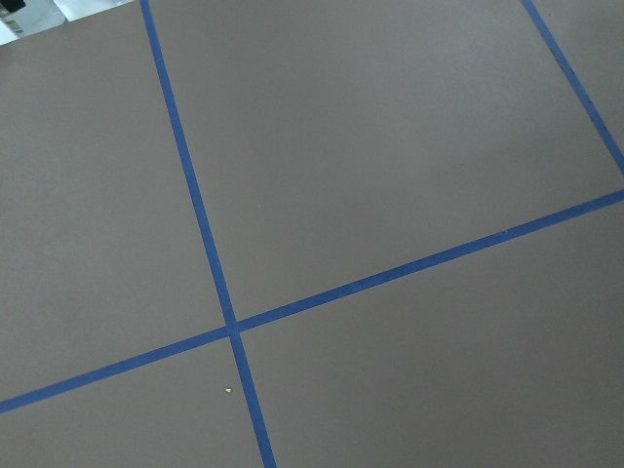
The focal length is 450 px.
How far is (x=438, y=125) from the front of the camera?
45.3cm

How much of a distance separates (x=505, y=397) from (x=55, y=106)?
0.53m

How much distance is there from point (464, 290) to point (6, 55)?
561mm

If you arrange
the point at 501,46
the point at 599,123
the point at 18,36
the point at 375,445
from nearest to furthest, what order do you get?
the point at 375,445, the point at 599,123, the point at 501,46, the point at 18,36

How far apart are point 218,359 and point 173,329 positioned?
0.05m

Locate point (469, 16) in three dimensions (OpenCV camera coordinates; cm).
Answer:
(16.9, -23.8, 48.8)

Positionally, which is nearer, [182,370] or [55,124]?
[182,370]

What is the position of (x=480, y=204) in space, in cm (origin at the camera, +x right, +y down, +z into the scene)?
(15.8, -3.1, 42.7)

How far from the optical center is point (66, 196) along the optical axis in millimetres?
461

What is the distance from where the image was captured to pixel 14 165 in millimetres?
475

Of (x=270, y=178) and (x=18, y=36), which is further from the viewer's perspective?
(x=18, y=36)

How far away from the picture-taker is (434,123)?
45.5 cm

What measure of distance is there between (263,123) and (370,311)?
219 mm

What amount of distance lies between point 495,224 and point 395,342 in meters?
0.14

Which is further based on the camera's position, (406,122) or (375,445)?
(406,122)

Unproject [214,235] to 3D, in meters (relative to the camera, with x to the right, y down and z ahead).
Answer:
(-0.094, -0.001, 0.438)

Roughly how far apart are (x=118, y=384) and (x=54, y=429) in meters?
0.07

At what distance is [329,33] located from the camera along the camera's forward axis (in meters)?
0.49

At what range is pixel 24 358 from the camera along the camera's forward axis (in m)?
0.42

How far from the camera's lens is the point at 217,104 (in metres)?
0.48

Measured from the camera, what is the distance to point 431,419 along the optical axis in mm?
381

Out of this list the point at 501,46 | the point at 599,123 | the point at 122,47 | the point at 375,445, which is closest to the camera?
the point at 375,445

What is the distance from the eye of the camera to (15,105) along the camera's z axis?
1.627 ft
